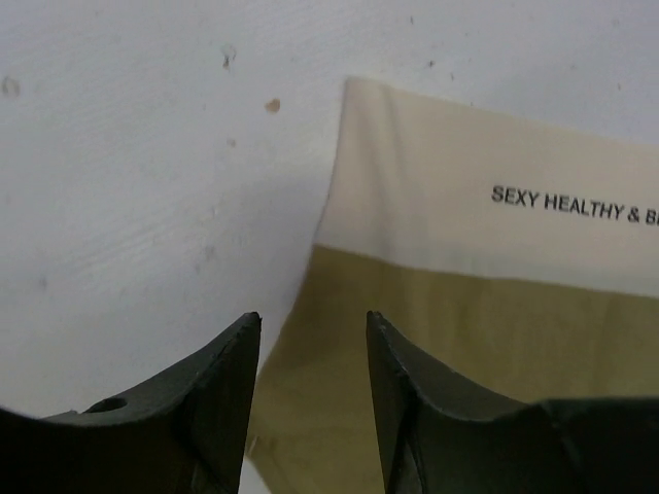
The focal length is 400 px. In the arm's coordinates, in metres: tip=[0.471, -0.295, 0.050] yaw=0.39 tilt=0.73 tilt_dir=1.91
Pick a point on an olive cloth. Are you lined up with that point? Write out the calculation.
Olive cloth: at (499, 234)
Spot straight below the gripper: (313, 296)
Offset right in the image ≈ 0.085 m
Offset up in the image ≈ 0.028 m
Image right, in the arm's axes = (cos(yaw), sin(yaw)) = (cos(0.39), sin(0.39)) = (0.925, 0.380)
Image up, in the arm's axes = (-sin(yaw), cos(yaw)) = (-0.380, 0.925)
Move = offset right × image right + offset up × image up = 0.085 × (0.925, 0.380) + 0.028 × (-0.380, 0.925) = (0.068, 0.058) m
Target = tip + move = (0.471, -0.295) + (0.068, 0.058) = (0.539, -0.237) m
Length of the move = √(0.068² + 0.058²) = 0.089 m
Lined up (within 0.02 m)? 0.089 ≥ 0.02, so no
